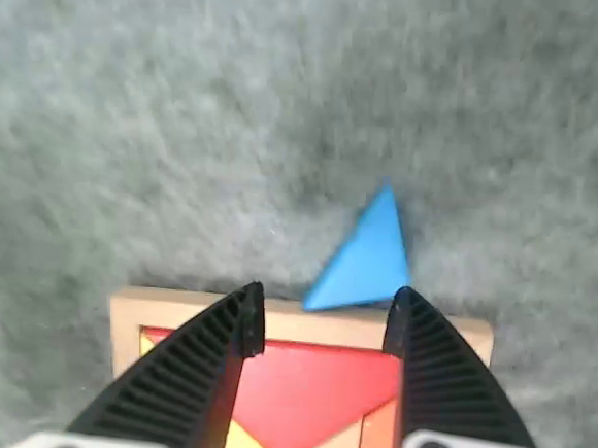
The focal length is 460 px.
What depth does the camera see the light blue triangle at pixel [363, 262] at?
14.2 cm.
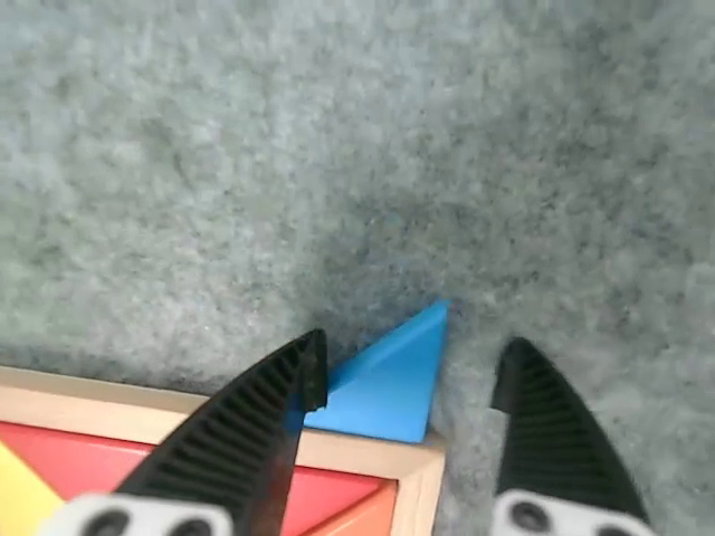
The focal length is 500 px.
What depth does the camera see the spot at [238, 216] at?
11.6 cm.
